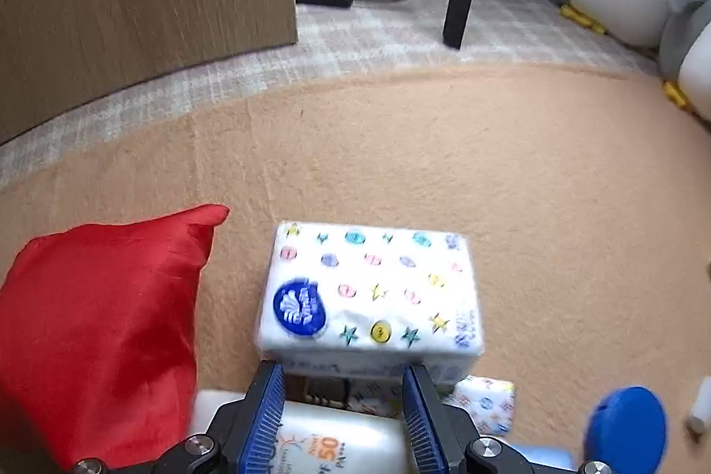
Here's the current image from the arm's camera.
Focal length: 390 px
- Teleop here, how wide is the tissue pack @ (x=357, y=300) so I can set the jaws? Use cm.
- Probably around 7.5 cm.
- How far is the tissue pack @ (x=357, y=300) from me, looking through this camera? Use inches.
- About 5.1 in from the camera.
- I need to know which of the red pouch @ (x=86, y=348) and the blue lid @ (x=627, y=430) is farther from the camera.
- Probably the blue lid.
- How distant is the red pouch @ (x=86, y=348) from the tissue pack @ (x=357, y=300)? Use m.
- It's about 0.101 m.
